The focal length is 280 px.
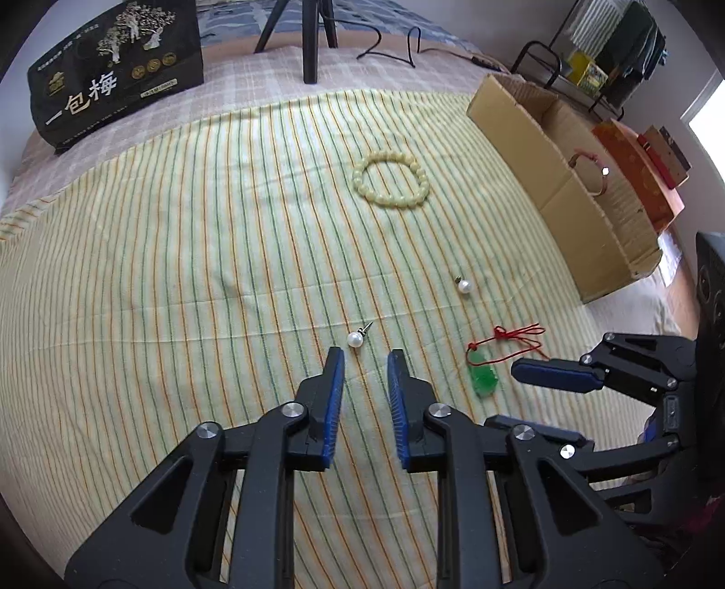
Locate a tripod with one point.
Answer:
(313, 41)

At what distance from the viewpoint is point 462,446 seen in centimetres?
6.1

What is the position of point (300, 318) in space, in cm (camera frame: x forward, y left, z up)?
(14.8, 3.4, -1.8)

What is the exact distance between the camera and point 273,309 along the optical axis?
0.147 m

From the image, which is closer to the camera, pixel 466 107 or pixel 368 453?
pixel 368 453

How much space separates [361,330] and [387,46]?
0.454m

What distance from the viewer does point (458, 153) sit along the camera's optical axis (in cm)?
22.9

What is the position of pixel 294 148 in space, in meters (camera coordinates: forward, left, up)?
(0.194, 0.053, 0.106)

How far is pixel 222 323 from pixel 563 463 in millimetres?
161

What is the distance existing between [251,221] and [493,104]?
0.849 feet

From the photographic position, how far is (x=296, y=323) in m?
0.147

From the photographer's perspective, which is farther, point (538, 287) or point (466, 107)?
point (466, 107)

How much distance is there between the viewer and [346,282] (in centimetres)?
16.1

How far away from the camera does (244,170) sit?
17.9cm

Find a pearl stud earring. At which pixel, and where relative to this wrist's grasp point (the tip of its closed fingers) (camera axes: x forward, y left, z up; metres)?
(355, 339), offset (0.017, 0.004, 0.006)

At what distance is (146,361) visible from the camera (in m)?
0.119

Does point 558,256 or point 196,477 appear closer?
point 196,477

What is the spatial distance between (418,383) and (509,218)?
0.594 ft

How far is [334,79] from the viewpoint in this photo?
0.834 feet
